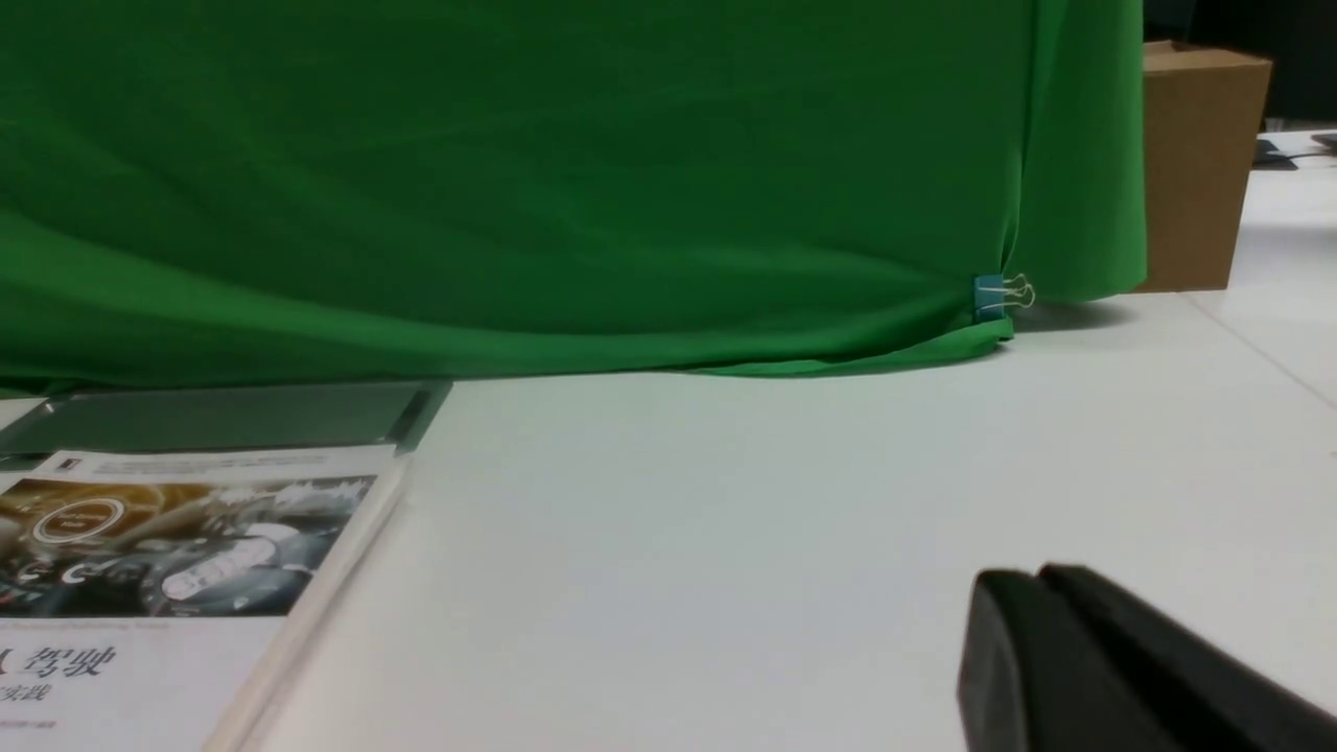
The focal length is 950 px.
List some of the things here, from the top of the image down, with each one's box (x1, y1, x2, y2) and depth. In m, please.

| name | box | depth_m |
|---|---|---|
| green cloth | [0, 0, 1145, 391] | 0.634 |
| brown cardboard box | [1137, 42, 1271, 291] | 0.646 |
| book | [0, 445, 407, 752] | 0.394 |

